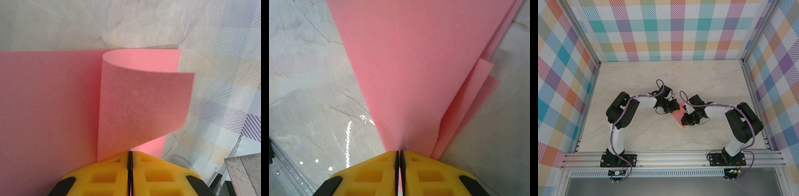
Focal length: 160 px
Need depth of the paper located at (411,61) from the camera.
Approx. 6.8 cm.
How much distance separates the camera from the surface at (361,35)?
Approx. 8.2 cm.
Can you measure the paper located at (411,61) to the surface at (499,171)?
Approx. 5.7 cm.
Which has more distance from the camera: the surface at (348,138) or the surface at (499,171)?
The surface at (348,138).
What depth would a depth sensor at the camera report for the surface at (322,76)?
Approx. 12.0 cm.
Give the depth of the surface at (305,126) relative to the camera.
Approx. 17.1 cm.
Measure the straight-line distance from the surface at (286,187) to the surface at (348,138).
Approx. 33.3 cm.
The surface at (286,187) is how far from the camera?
Approx. 33.9 cm.
